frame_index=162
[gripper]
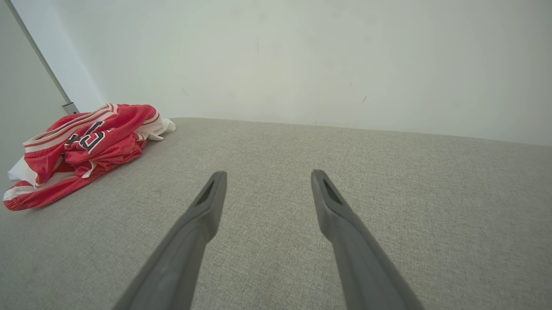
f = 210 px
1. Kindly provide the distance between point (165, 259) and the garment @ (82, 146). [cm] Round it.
37 cm
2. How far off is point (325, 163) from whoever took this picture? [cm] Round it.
28 cm
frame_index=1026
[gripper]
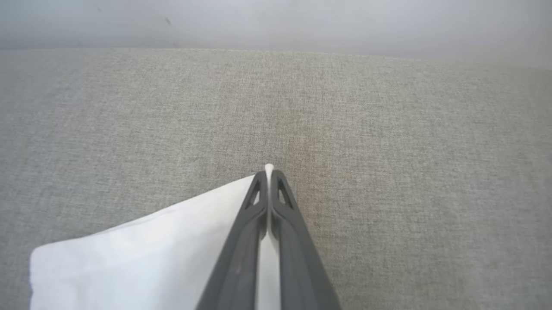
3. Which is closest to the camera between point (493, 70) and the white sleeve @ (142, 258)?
the white sleeve @ (142, 258)
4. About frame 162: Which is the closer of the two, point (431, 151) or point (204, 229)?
point (204, 229)
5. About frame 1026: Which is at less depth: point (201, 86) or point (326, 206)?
point (326, 206)
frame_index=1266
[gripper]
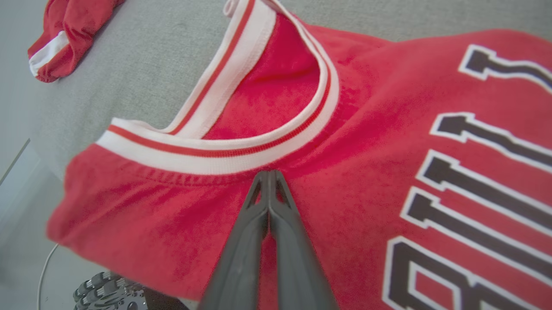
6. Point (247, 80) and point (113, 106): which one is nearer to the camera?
point (247, 80)
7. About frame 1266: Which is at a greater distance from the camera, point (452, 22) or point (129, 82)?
point (129, 82)
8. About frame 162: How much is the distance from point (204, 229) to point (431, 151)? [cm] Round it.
31 cm
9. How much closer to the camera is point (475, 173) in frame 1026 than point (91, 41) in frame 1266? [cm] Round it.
17 cm
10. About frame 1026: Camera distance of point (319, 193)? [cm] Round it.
11 cm
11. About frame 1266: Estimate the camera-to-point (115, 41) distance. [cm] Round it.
26 cm
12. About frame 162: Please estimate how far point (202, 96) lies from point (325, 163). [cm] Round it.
58 cm
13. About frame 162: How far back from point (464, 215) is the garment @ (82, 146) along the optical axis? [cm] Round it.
12 cm
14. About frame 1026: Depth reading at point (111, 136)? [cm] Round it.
12 cm
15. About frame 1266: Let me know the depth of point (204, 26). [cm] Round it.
21 cm
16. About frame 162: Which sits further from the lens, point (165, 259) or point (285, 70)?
point (285, 70)
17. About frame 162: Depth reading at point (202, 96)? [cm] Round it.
71 cm
